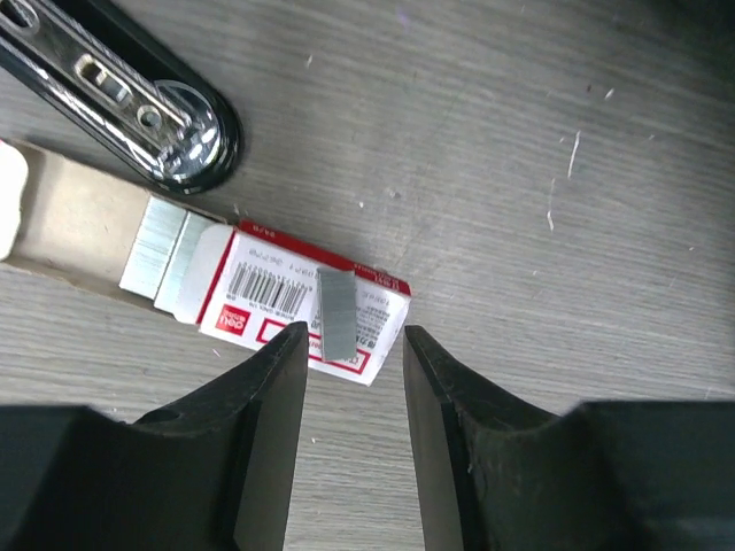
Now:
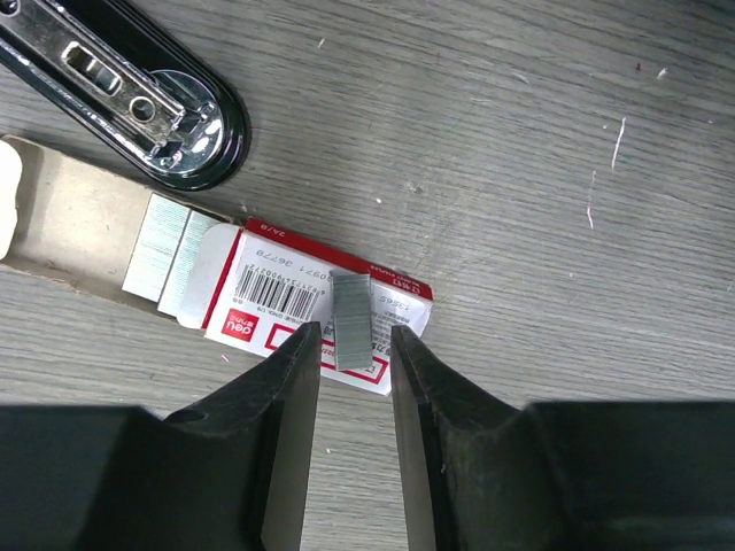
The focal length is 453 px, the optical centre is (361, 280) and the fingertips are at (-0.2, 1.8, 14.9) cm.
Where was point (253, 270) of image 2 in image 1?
[245, 268]
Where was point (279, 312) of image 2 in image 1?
[270, 308]
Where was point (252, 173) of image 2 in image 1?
[244, 178]
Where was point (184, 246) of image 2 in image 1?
[180, 245]
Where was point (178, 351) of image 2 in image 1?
[171, 347]
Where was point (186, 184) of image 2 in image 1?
[182, 187]
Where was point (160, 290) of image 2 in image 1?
[156, 288]
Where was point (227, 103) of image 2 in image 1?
[224, 114]
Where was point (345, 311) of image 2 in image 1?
[331, 306]
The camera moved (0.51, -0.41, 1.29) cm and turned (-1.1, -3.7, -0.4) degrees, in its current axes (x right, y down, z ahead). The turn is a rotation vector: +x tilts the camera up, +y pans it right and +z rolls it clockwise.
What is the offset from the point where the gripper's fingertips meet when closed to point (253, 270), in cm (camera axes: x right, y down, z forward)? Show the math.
Match in image 1: (245, 268)
Lens distortion: small
Corrected for the turn = (245, 268) rotated by (1.1, 3.7, 0.4) degrees = (276, 259)
Parallax in x = 276 - 253 = 23 px
Pixels from centre = 276 - 361 = -85 px
Depth = (focal length · move right - pixels from centre · move ahead) / parallax = (453 · 0.51 - (-85) · 1.29) / 23 = (231.03 - (-109.65)) / 23 = 340.68 / 23 = 14.8 cm
Right of the camera = (x - centre x) · depth / focal length = (253 - 361) · 14.8 / 453 = -3.5 cm
Down from the camera = (y - centre y) · depth / focal length = (270 - 280) · 14.8 / 453 = -0.3 cm
Offset = (right, down, depth) - fingertips = (-3.5, -0.3, 14.8) - (-0.2, 1.8, 14.9) = (-3.3, -2.1, -0.1) cm
Between the fingers? no
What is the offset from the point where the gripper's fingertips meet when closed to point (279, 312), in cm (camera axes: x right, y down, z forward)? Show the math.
Match in image 1: (270, 308)
Lens distortion: small
Corrected for the turn = (270, 308) rotated by (1.1, 3.7, 0.4) degrees = (300, 298)
Parallax in x = 300 - 279 = 21 px
Pixels from centre = 300 - 361 = -61 px
Depth = (focal length · move right - pixels from centre · move ahead) / parallax = (453 · 0.51 - (-61) · 1.29) / 21 = (231.03 - (-78.69)) / 21 = 309.72 / 21 = 14.7 cm
Right of the camera = (x - centre x) · depth / focal length = (279 - 361) · 14.7 / 453 = -2.7 cm
Down from the camera = (y - centre y) · depth / focal length = (312 - 280) · 14.7 / 453 = 1.0 cm
Offset = (right, down, depth) - fingertips = (-2.7, 1.0, 14.7) - (-0.2, 1.8, 14.9) = (-2.5, -0.8, -0.2) cm
Between the fingers? maybe
